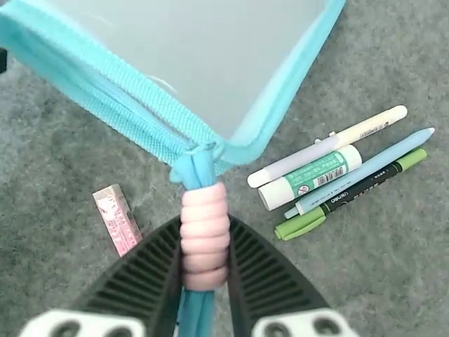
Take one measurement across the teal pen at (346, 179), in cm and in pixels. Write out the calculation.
Actual span ≈ 14.9 cm
Edge pixels: (285, 216), (434, 128)
Span in the image = √((434 − 285)² + (216 − 128)²) = 173 px
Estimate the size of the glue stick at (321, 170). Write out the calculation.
Actual span ≈ 8.5 cm
Edge pixels: (262, 200), (359, 152)
Span in the image = √((359 − 262)² + (200 − 152)²) = 108 px
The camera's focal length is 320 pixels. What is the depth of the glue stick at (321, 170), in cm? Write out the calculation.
Distance = focal length × actual span / span in the image = 320 × 8.5 / 108 = 25.2 cm
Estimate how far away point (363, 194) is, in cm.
26.2
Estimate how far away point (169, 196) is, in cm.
24.7
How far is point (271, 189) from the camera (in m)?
0.24
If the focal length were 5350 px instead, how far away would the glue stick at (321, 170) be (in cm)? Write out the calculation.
Distance = focal length × actual span / span in the image = 5350 × 8.5 / 108 = 421.1 cm
